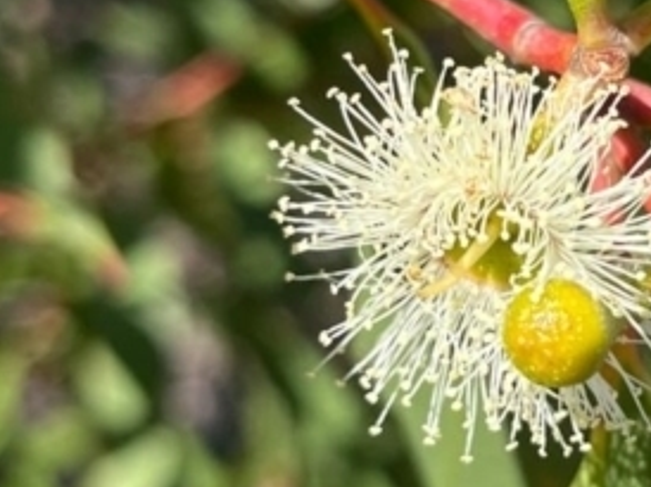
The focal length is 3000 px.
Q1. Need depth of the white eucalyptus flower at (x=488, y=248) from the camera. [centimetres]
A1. 18.0cm

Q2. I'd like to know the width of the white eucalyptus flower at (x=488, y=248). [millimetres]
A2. 24mm

